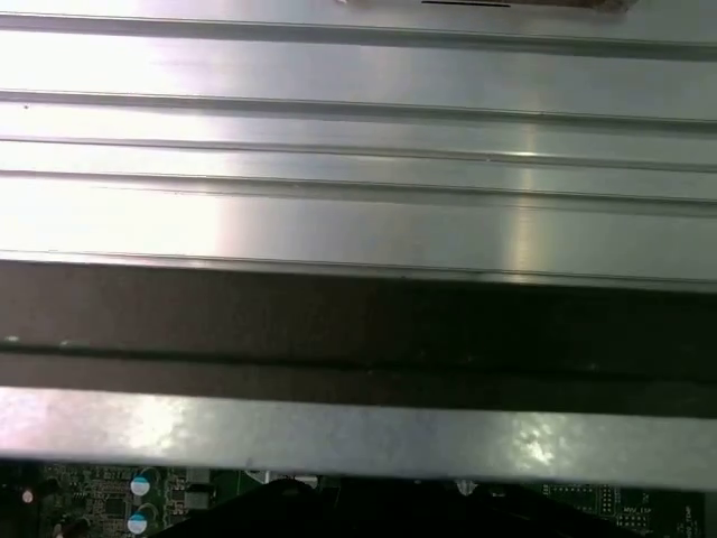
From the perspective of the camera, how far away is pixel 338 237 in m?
0.227

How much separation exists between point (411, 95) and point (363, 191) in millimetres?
53

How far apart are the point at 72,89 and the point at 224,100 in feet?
0.248

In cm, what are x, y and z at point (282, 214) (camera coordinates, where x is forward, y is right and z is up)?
(22.7, -3.8, 3.1)

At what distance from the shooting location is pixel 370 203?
0.743 feet

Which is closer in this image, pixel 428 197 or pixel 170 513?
pixel 170 513

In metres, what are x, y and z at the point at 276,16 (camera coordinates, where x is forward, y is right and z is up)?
(0.221, -0.041, 0.130)

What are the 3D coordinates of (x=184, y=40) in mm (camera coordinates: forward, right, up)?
(220, -86, 117)

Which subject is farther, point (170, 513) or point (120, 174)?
point (120, 174)

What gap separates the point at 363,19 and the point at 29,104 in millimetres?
172

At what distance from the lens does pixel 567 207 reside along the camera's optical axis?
0.227m

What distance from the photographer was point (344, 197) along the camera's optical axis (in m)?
0.226

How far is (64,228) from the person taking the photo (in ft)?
0.706

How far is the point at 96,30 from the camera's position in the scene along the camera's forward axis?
22.0cm

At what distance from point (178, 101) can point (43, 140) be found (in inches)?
2.71

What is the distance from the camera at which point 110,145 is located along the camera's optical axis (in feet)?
0.715

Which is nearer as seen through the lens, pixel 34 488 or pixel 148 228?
pixel 34 488

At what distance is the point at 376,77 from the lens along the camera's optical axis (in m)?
0.220

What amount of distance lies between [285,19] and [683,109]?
0.675ft

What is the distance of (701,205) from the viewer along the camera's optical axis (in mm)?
224

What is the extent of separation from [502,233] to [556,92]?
7.5cm
